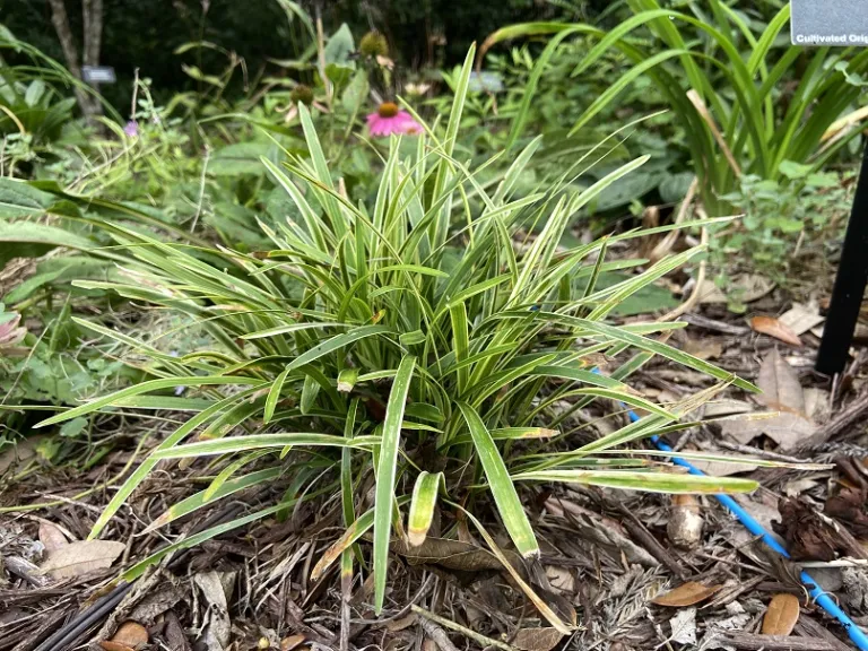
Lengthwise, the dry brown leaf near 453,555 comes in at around 0.064 meters.
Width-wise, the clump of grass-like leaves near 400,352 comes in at 0.384 meters.
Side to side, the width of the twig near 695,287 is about 0.005 meters.
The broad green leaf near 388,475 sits 0.422 meters from the camera.
